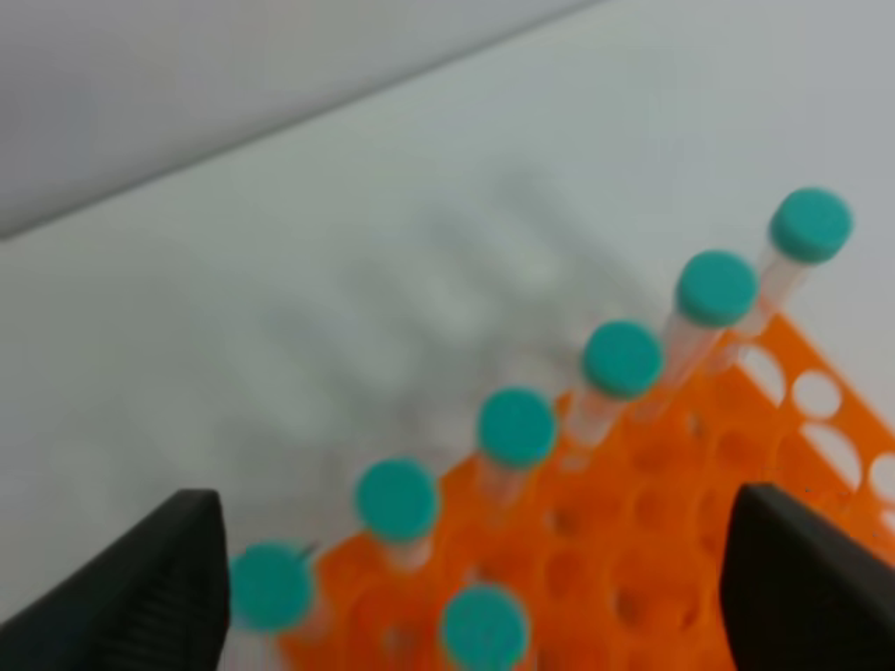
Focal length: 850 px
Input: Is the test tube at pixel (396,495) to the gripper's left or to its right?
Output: Left.
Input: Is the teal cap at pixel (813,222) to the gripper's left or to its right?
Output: Right.
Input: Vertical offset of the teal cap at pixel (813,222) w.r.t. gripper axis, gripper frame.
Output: Up by 0.3 inches.
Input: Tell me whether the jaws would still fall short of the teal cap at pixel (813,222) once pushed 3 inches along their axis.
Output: Yes.
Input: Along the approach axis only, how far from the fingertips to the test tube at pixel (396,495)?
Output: 3.2 inches.
